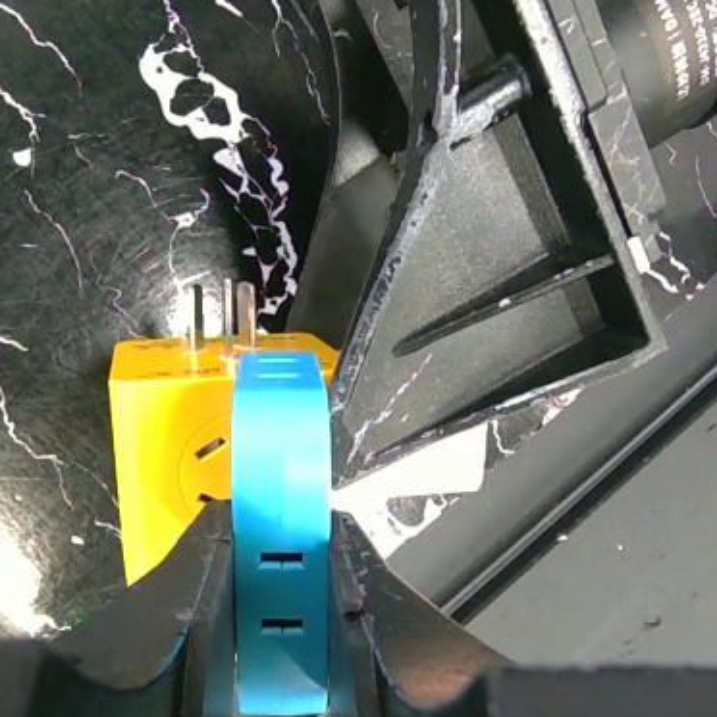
[request] After the wrist spins the camera half a turn around its viewing axis, where would the yellow block seen at [170, 392] be relative to the blue block seen at [282, 417]: left or right?
[reply] right
[request] If I put my fingers on the right side of the blue block seen at [282, 417], from the camera's view, are they between the blue block seen at [282, 417] and the yellow block seen at [170, 392]?
[reply] no
